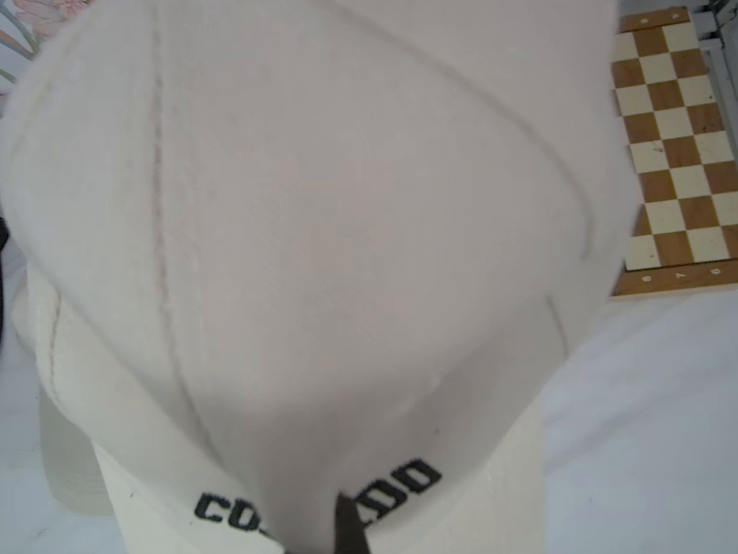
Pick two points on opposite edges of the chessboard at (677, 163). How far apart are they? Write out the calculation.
True span ≈ 23.8 cm
Edge pixels: (660, 10), (691, 286)
Span in the image = √((691 - 660)² + (286 - 10)²) = 278 px
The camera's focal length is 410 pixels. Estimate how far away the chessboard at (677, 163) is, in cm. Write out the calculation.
Distance from the camera = focal length · true span / span in the image = 410 · 23.8 / 278 = 35.1 cm
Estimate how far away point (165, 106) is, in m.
0.064
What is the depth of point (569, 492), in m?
0.334
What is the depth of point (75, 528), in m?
0.377
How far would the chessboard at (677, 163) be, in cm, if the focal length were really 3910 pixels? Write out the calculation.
Distance from the camera = focal length · true span / span in the image = 3910 · 23.8 / 278 = 334.7 cm
